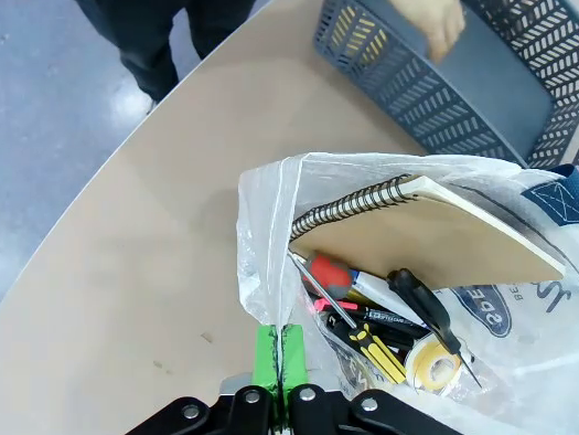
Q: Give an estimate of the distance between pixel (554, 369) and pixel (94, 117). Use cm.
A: 138.3 centimeters
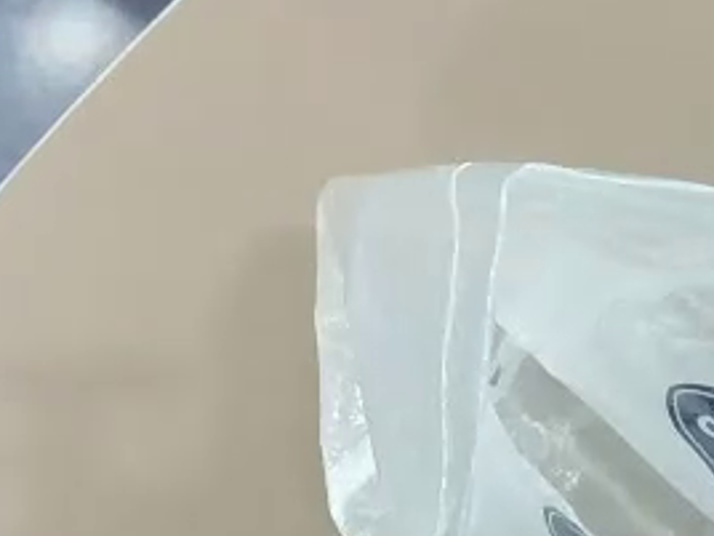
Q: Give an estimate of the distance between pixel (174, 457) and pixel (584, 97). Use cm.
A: 22.6 centimeters
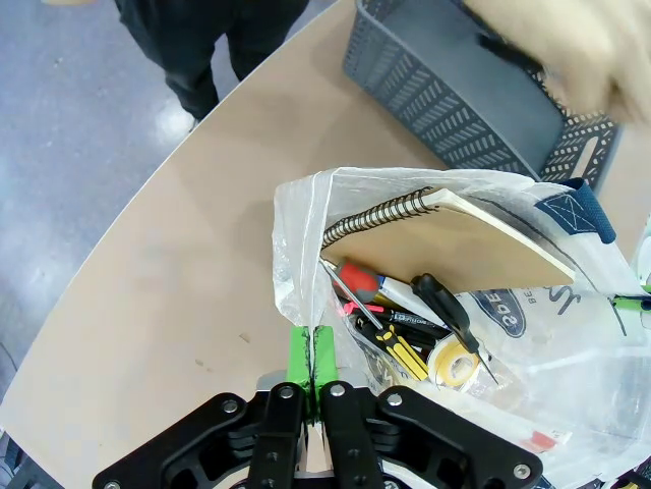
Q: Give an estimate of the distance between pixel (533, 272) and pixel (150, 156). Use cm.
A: 129.6 centimeters
